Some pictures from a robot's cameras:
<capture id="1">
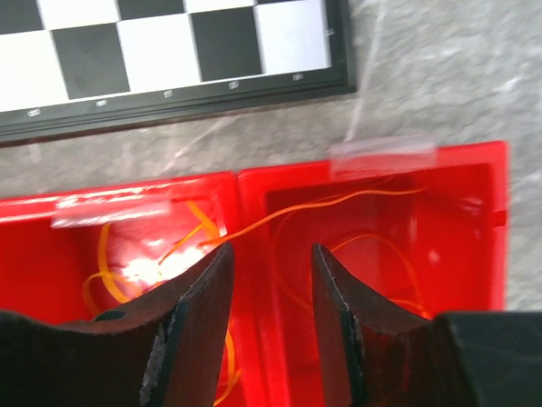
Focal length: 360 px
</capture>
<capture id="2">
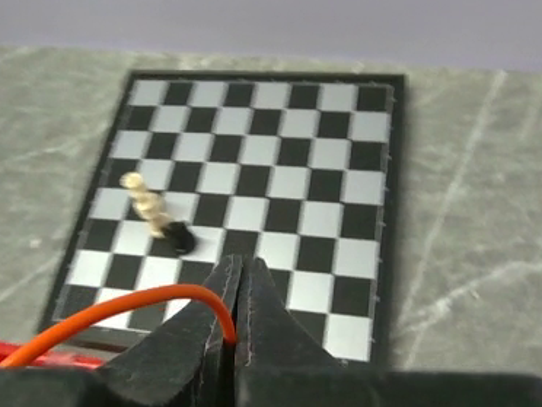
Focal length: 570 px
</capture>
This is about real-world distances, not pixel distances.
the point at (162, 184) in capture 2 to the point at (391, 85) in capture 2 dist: 257 mm
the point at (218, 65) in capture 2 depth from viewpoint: 677 mm
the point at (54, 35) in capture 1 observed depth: 186 mm
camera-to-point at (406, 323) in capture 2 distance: 493 mm
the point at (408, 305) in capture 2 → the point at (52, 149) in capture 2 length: 429 mm
